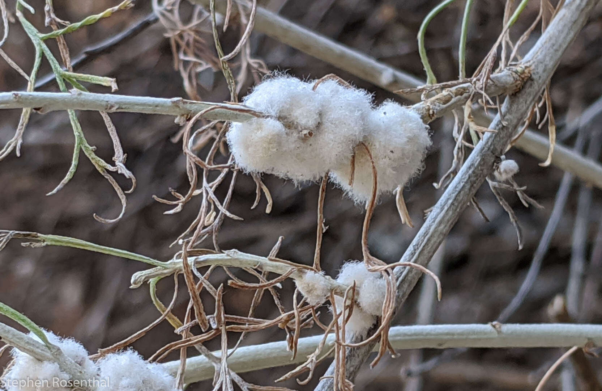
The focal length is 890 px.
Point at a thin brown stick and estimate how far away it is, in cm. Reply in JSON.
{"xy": [319, 222], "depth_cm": 13.8}
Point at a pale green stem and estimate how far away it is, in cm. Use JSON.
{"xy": [80, 245], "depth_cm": 13.0}
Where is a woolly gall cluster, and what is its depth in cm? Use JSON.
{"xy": [329, 135], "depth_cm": 13.4}
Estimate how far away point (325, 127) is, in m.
0.13
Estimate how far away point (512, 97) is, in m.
0.16
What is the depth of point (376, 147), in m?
0.14
